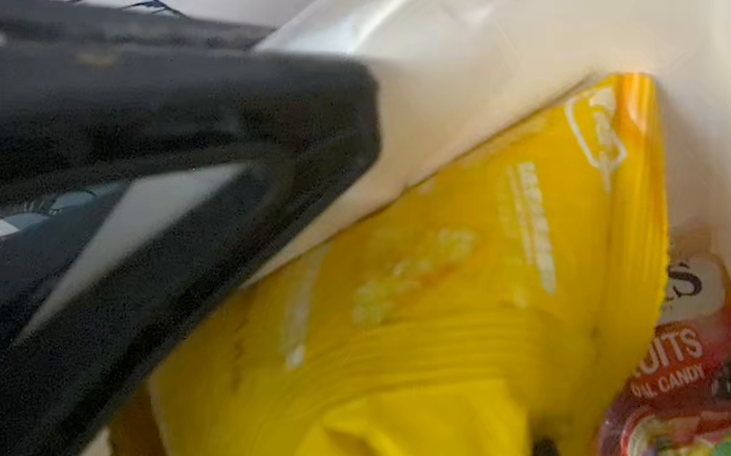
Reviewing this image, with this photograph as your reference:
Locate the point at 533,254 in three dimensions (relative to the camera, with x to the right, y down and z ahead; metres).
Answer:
(0.024, 0.004, 0.086)

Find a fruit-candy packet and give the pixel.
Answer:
[698,450]

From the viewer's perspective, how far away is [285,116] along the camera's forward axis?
0.238 ft

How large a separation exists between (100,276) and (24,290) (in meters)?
0.011

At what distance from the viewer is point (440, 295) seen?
85 millimetres

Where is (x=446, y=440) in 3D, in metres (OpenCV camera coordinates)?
(0.010, 0.023, 0.076)

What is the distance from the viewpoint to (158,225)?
82mm

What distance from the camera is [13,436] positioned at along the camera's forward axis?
0.079 m

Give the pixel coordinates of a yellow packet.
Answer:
(391,383)

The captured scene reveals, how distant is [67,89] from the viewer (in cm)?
6.1

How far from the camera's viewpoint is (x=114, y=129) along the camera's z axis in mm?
64

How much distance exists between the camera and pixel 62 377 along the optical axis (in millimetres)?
80

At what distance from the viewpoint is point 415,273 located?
8.9 centimetres
